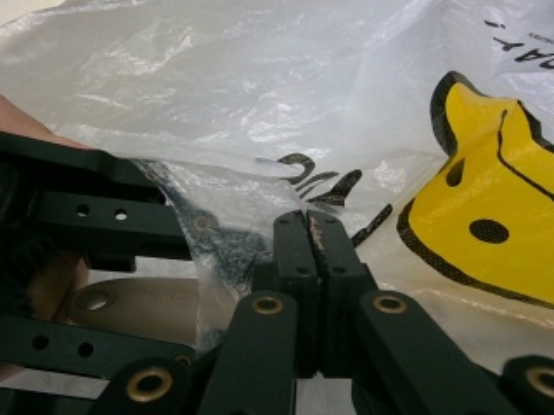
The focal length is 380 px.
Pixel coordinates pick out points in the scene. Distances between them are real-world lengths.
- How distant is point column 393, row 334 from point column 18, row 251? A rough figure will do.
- 3 inches
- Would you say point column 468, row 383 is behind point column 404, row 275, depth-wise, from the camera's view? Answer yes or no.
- no
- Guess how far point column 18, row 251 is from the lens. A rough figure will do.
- 3 inches
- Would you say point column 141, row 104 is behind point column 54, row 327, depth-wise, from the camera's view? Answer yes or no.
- yes
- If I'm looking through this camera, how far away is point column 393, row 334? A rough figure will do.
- 3 inches
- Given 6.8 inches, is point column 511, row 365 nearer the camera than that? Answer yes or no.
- yes
